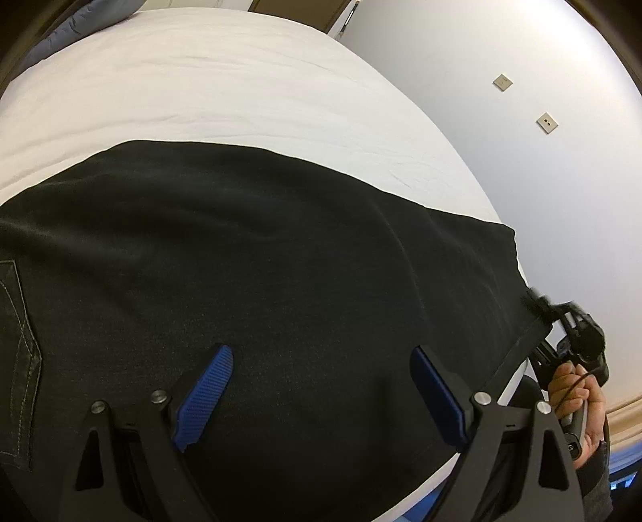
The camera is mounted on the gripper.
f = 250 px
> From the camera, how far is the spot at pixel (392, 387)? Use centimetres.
15.0
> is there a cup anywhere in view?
No, no cup visible.
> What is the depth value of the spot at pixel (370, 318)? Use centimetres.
16.5
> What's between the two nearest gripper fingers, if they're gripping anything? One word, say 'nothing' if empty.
Nothing
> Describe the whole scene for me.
A dark garment with a stitched pocket lies spread over a white sheet, with two gripper fingers with blue pads in the foreground. On the right, a hand holds another black gripper device at the garment's edge. Behind it is a plain white wall with two small square plates.
